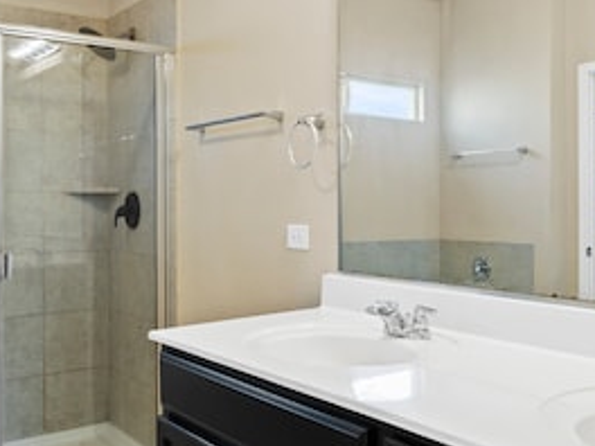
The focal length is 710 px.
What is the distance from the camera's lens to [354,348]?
1.87 metres

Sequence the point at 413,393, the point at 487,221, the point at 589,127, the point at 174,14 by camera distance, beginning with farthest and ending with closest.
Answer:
the point at 174,14 → the point at 487,221 → the point at 589,127 → the point at 413,393

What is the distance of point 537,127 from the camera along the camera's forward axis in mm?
1676

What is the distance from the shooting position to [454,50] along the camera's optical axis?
192 cm

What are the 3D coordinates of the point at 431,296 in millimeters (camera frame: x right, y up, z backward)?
(363, -195, -1883)

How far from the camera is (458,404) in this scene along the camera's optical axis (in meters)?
1.19

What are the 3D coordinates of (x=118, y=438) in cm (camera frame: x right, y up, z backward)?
(-79, -97, -346)

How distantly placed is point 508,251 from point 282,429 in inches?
28.1

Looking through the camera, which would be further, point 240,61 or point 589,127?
point 240,61

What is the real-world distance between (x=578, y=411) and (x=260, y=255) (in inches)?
65.9

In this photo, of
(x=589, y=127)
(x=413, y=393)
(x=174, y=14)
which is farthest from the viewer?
(x=174, y=14)

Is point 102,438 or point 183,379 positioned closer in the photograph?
point 183,379

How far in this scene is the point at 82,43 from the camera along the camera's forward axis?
3.16 m

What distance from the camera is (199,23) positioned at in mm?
3097

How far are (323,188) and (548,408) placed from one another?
1313 mm

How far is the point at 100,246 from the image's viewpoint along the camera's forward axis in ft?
11.0

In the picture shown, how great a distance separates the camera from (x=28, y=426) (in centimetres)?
324

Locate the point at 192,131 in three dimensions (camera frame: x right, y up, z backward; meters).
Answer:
(-0.44, 0.40, -3.19)

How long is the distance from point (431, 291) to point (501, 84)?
0.58 m

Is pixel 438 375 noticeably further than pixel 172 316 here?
No

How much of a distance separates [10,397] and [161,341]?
1.52 meters

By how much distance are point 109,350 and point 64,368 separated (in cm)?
20

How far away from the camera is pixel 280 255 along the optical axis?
2.57 m
